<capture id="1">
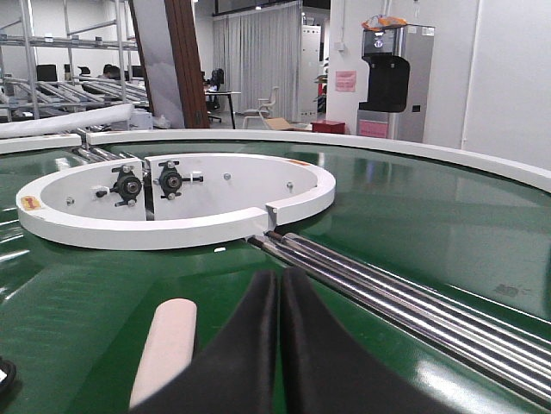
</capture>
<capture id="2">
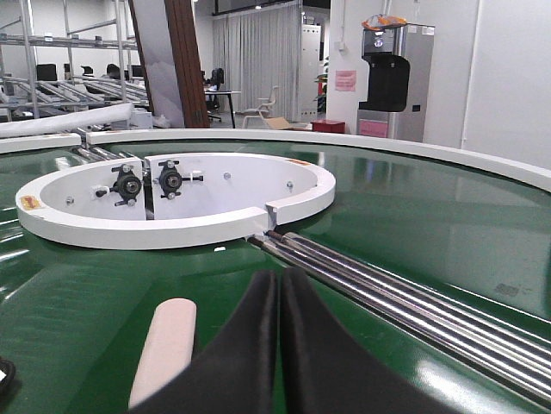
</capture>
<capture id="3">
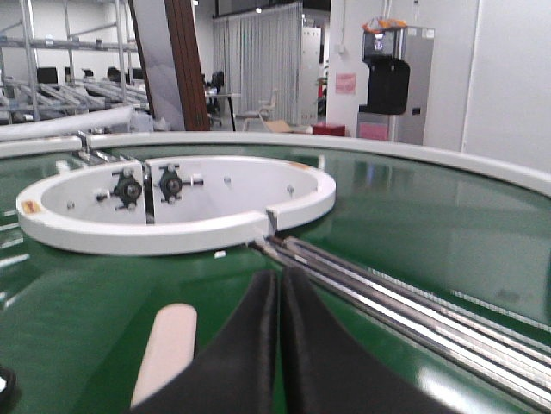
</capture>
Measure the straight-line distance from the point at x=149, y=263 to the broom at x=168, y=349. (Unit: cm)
29.1 centimetres
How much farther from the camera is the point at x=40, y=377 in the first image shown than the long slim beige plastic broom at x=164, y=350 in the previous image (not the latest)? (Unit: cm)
5.2 centimetres
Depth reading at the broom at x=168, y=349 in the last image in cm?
33.4 centimetres
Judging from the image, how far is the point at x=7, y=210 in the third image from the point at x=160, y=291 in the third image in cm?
50.1 centimetres
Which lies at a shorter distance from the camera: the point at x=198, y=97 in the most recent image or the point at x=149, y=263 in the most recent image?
the point at x=149, y=263 in the most recent image
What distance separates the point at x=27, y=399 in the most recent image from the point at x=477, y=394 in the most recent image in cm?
38.1 centimetres
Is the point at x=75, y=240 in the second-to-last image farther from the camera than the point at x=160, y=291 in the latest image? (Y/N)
Y
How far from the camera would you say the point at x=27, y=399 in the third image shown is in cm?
35.7 centimetres
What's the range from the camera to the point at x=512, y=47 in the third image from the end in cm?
311.6 centimetres
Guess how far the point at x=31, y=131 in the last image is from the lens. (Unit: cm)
178.0 centimetres
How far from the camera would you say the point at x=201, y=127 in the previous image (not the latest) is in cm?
216.7 centimetres
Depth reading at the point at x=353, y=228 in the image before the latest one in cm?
74.6 centimetres
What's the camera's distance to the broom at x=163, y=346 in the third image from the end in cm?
33.1 centimetres
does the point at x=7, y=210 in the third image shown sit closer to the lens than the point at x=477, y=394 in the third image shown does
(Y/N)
N
